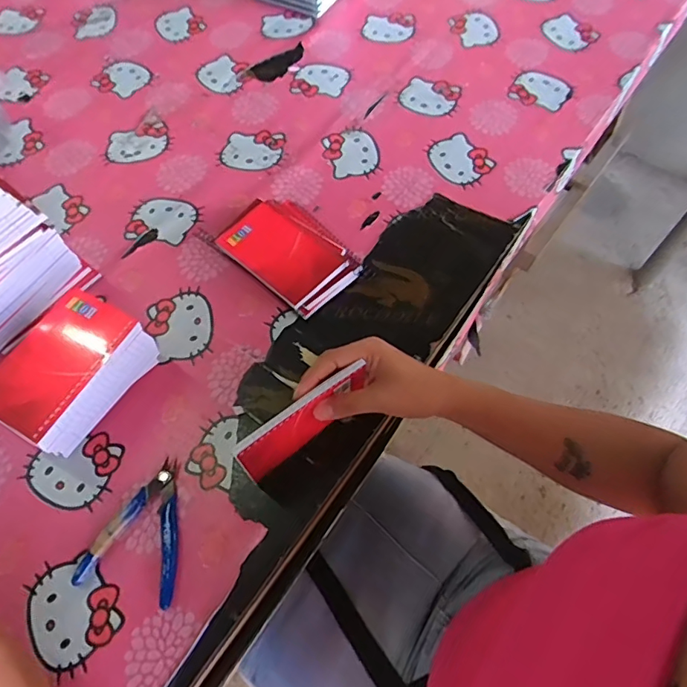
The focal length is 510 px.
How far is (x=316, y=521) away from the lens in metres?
0.468

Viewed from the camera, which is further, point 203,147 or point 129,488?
point 203,147

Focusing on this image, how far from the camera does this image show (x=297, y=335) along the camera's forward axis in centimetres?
55.1

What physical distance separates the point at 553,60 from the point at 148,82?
611 millimetres

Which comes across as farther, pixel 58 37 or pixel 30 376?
pixel 58 37

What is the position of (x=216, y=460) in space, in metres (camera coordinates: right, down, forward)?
(-0.123, 0.114, 0.490)

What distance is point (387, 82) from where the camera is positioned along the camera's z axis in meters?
0.745

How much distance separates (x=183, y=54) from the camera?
786mm

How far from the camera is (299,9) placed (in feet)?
2.706

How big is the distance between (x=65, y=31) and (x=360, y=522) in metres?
0.901

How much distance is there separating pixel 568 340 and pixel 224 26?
1321 millimetres

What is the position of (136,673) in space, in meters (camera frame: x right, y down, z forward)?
(-0.169, 0.268, 0.411)

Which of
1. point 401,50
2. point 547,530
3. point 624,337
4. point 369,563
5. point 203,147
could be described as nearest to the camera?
point 369,563

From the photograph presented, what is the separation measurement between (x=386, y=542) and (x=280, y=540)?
0.699 feet

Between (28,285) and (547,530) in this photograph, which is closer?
(28,285)

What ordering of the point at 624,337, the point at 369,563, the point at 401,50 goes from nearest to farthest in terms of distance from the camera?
the point at 369,563, the point at 401,50, the point at 624,337

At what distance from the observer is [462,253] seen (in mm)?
601

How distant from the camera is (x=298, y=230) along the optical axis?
577 millimetres

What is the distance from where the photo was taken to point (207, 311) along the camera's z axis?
569 millimetres

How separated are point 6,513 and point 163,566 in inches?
6.63

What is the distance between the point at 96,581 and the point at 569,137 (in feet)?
2.506

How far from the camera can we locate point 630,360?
1.619 metres

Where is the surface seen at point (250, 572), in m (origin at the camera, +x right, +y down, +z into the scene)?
(-0.082, 0.201, 0.443)
